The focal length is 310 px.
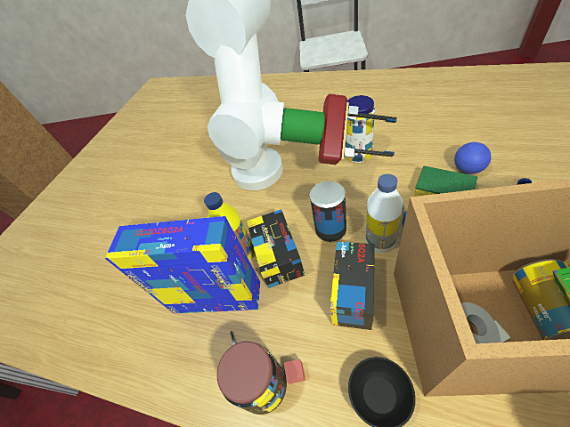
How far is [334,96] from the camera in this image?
0.571 meters

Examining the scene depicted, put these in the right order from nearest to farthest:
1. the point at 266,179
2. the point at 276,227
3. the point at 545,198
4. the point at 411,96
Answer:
the point at 545,198, the point at 276,227, the point at 266,179, the point at 411,96

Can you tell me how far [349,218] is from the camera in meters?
0.672

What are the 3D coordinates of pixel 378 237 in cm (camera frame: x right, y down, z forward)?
(17.3, 4.4, 56.6)

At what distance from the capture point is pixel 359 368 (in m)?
0.466

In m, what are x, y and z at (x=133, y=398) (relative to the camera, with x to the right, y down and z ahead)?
(-0.258, 0.314, 0.521)

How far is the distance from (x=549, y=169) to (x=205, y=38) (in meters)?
0.743

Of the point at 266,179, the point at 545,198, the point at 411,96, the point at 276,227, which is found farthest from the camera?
the point at 411,96

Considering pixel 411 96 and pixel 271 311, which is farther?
pixel 411 96

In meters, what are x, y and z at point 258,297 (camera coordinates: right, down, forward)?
(-0.051, 0.162, 0.590)

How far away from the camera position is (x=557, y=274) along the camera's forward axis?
0.425 metres

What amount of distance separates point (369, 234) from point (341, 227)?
2.20 inches

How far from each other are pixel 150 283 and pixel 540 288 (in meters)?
0.598

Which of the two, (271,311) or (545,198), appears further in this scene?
(271,311)

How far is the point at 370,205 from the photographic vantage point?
525 millimetres

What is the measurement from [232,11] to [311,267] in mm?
456

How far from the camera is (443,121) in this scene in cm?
81.4

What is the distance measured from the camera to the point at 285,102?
3.288 ft

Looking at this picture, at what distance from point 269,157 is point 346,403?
549mm

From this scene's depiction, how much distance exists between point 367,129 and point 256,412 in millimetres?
584

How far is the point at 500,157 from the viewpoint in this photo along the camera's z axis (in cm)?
70.3

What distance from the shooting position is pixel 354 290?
1.605ft

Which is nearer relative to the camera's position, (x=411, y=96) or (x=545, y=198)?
(x=545, y=198)
